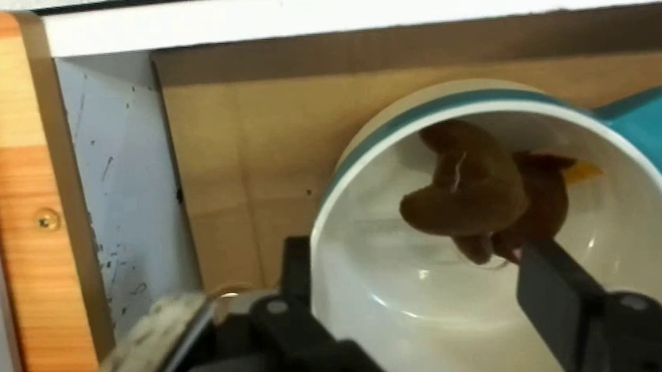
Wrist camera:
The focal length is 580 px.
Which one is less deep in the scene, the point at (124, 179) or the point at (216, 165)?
the point at (124, 179)
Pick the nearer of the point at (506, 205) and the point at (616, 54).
the point at (506, 205)
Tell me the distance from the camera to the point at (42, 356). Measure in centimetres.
about 19 cm
